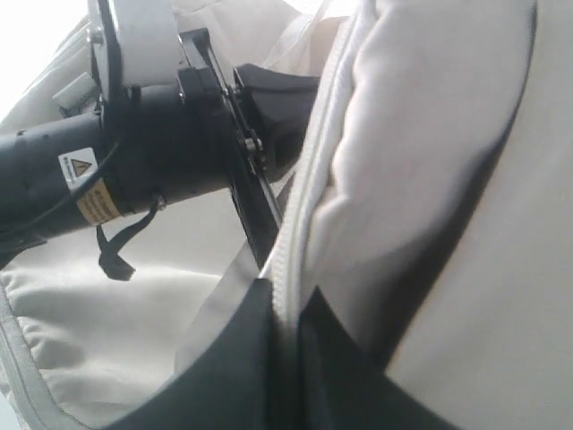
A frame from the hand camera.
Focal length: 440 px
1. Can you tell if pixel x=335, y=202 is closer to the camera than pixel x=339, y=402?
nope
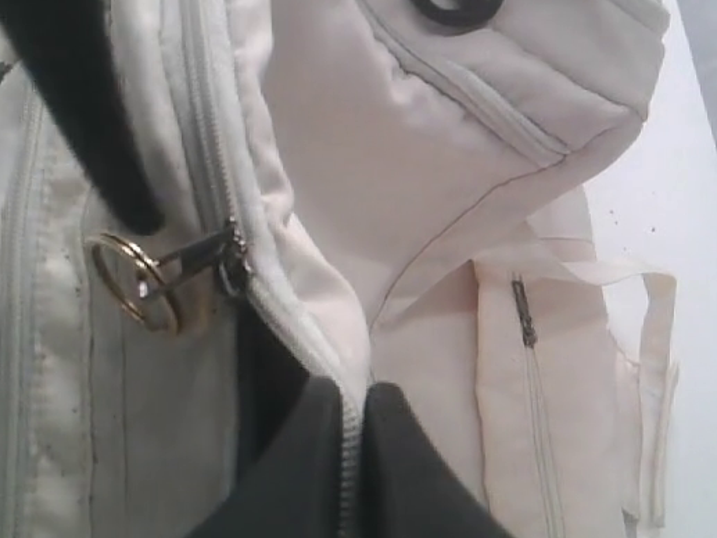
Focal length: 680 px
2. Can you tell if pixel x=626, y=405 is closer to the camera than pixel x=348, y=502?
nope
